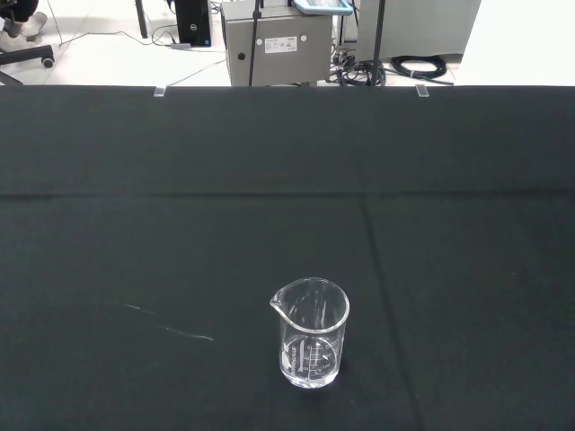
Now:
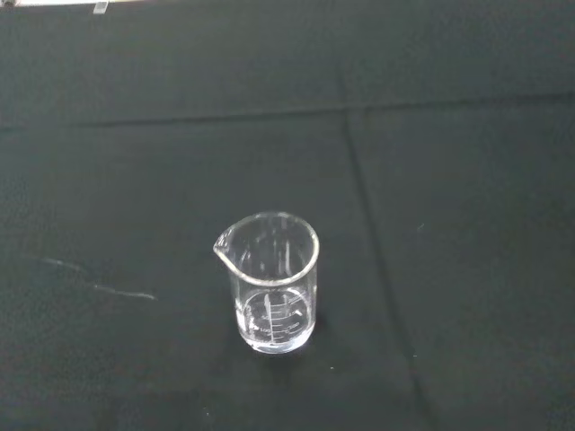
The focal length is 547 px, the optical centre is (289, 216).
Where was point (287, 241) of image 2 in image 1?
[325, 301]
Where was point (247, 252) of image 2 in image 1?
[294, 307]
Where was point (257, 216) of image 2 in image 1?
[305, 280]
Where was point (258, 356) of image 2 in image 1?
[295, 389]
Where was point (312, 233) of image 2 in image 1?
[344, 295]
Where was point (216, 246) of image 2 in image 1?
[272, 301]
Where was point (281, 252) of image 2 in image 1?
[320, 309]
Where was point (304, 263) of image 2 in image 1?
[336, 318]
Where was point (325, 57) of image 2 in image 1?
[347, 147]
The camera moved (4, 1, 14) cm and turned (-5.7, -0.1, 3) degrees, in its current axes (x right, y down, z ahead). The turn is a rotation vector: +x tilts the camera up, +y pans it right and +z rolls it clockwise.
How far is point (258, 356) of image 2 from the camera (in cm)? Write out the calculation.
Same point in image 1: (295, 389)
Lens distortion: small
Corrected for the turn = (295, 389) rotated by (5.7, 0.1, -3) degrees = (303, 330)
Disparity in x = 303 - 258 = 45 px
Pixels from centre = 303 - 289 = 14 px
Depth = (focal length * move right - pixels from centre * move ahead) / disparity = (547 * 4 - 14 * 14) / 45 = (2188 - 196) / 45 = 1992 / 45 = 44.3 cm
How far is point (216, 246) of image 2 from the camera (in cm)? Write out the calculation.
Same point in image 1: (272, 301)
Lens distortion: small
Corrected for the turn = (272, 301) rotated by (5.7, 0.1, -3) degrees = (276, 247)
Disparity in x = 276 - 216 = 60 px
Pixels from centre = 276 - 289 = -13 px
Depth = (focal length * move right - pixels from centre * move ahead) / disparity = (547 * 4 - (-13) * 14) / 60 = (2188 - (-182)) / 60 = 2370 / 60 = 39.5 cm
